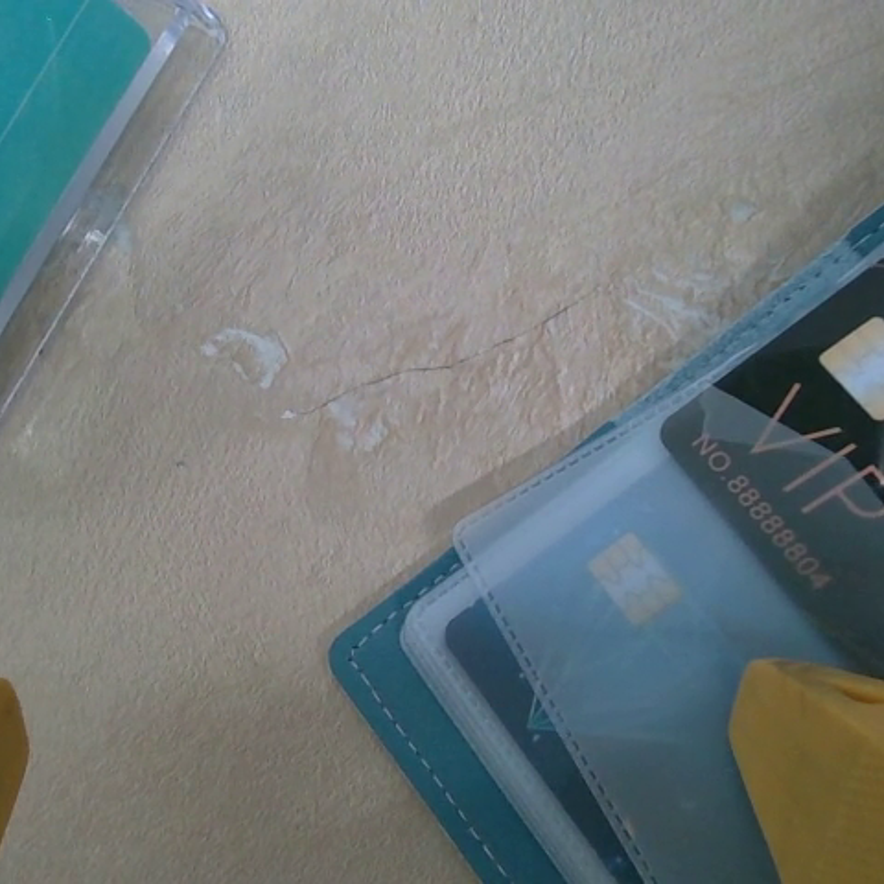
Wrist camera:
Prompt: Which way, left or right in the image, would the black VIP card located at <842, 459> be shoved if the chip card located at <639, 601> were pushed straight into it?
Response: Right

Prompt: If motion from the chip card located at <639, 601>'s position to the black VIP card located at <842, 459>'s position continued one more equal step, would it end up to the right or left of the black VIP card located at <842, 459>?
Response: Right

